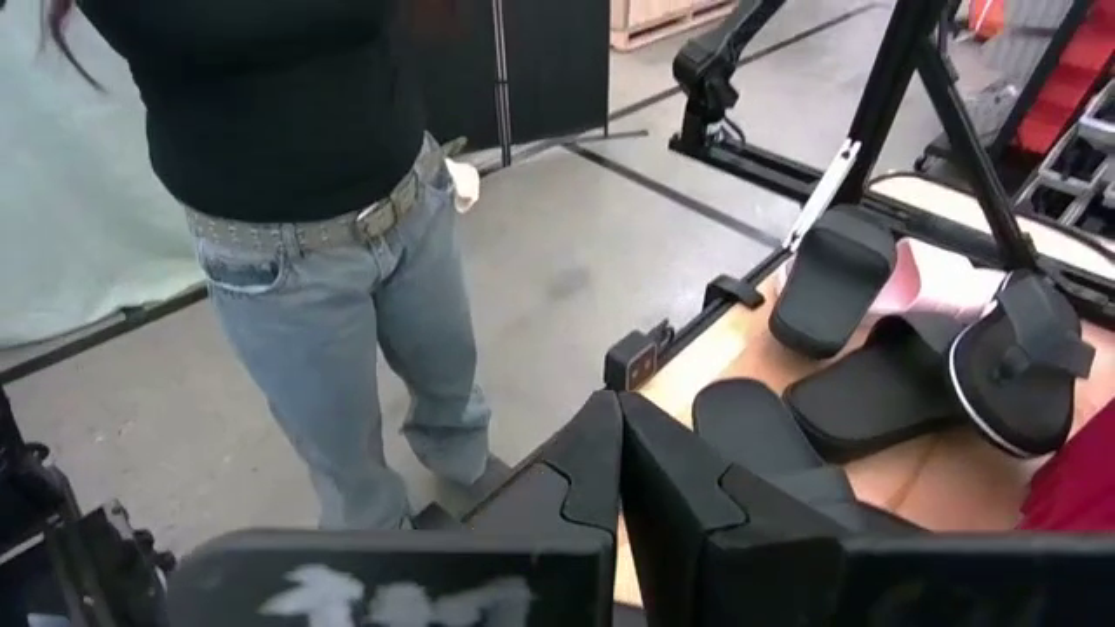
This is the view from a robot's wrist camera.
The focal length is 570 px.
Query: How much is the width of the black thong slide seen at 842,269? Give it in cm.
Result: 8.7 cm
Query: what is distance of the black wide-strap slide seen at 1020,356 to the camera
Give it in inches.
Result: 17.2 in
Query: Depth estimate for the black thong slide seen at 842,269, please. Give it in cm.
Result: 58.5 cm
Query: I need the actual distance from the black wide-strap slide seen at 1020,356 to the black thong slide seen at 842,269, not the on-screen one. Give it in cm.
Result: 18.1 cm
